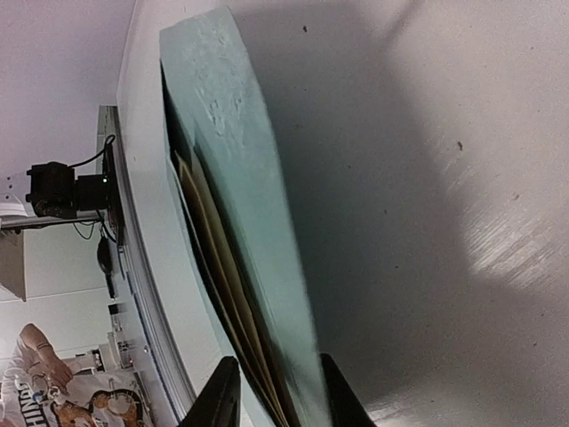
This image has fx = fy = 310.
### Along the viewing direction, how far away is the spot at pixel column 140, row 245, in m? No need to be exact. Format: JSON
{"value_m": 0.39}

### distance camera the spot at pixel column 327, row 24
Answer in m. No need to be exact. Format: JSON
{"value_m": 0.09}

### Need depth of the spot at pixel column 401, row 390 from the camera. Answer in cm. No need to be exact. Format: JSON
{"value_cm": 8}

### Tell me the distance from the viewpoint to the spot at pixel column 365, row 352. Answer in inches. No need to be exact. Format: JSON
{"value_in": 4}

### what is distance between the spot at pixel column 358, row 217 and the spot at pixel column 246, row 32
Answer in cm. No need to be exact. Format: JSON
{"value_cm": 11}

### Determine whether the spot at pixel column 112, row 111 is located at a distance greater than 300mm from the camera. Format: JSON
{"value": true}

